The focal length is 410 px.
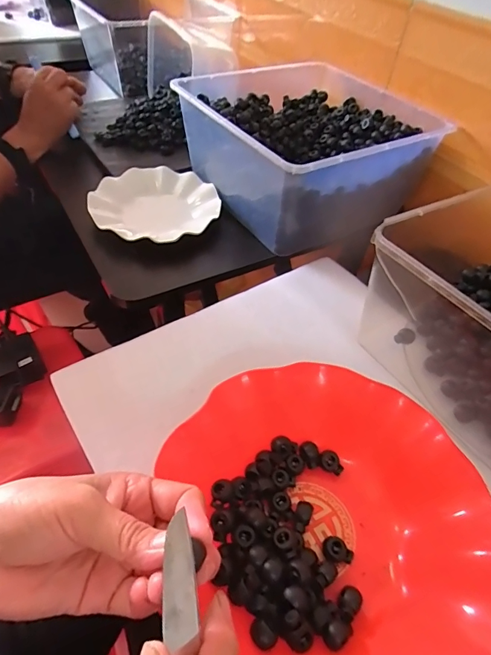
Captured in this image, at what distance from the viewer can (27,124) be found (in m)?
0.671

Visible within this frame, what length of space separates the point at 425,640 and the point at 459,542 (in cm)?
6.4

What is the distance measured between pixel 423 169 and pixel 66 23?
1.181 m

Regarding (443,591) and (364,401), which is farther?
(364,401)

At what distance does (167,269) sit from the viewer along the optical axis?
0.573 metres

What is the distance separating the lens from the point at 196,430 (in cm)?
32.0

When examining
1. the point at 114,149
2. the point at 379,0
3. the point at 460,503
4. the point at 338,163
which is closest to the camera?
the point at 460,503

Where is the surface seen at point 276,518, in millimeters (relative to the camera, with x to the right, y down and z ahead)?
(24, 149, 320)

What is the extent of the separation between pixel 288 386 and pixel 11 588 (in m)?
0.230

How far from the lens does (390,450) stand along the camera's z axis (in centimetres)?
33.1

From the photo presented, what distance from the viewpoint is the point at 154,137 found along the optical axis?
0.732 m

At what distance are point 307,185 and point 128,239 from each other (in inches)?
9.59

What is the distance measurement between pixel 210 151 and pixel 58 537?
592 millimetres

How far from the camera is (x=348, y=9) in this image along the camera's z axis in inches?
26.02

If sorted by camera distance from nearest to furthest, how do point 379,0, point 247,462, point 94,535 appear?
point 94,535 < point 247,462 < point 379,0

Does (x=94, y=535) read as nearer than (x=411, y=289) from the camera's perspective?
Yes

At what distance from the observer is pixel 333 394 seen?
355 mm

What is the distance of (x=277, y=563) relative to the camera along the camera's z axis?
0.283m

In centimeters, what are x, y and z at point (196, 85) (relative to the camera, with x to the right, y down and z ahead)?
(-7.6, -37.9, 64.3)

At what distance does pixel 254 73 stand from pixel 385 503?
2.184 ft

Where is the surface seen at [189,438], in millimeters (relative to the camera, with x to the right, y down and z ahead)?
(-43, 85, 316)

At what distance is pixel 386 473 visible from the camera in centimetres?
33.0

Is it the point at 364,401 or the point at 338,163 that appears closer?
the point at 364,401
